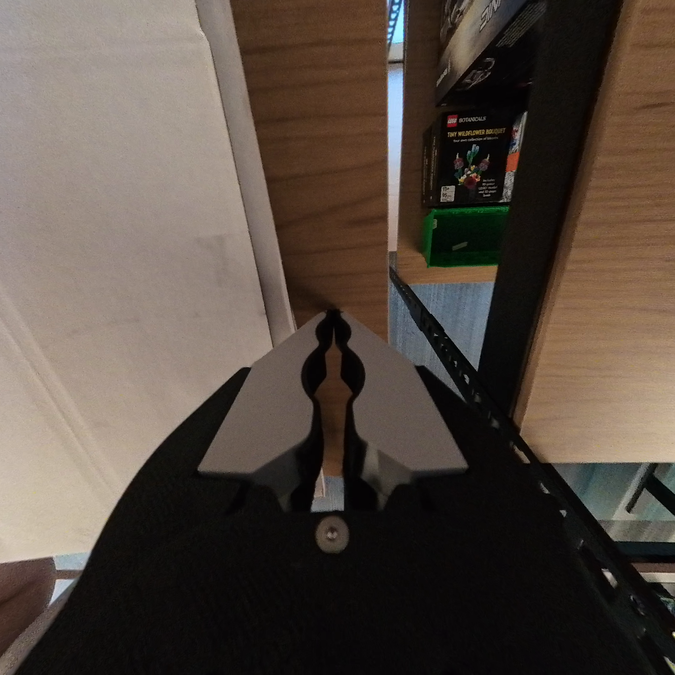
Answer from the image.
Q1. Can you measure the point at 40,381 to the point at 335,252?
A: 4 centimetres
B: 15 centimetres
C: 6 centimetres
D: 9 centimetres
A1. B

Q2. What distance is the point at 40,381 from the camera at?
A: 8 centimetres
B: 13 centimetres
A2. B

Q3. Range to the point at 661,609?
A: 11 centimetres
B: 6 centimetres
A3. A

Q4. Estimate the distance between the camera and the point at 27,219.
A: 6 centimetres
B: 3 centimetres
C: 11 centimetres
A4. C

